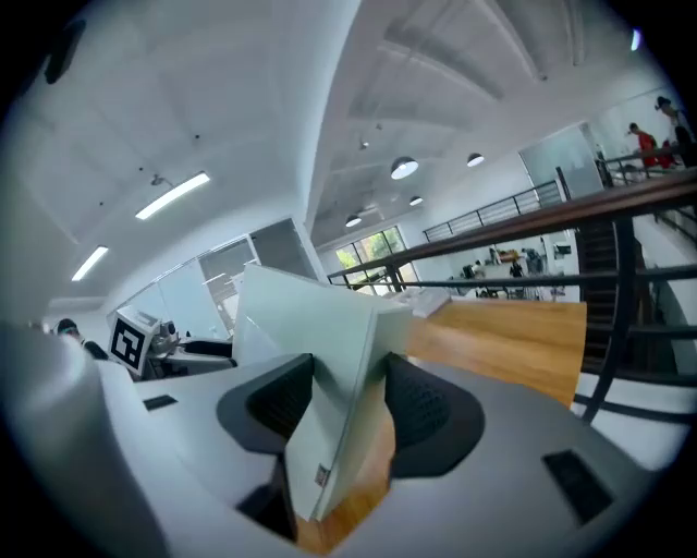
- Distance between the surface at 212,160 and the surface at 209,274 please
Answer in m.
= 1.925
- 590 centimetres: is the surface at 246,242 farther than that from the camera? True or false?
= false
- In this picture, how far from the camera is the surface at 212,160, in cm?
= 187.0
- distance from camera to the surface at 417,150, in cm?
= 403.0
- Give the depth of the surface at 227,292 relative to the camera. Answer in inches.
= 97.8
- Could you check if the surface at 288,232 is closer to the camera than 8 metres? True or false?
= true
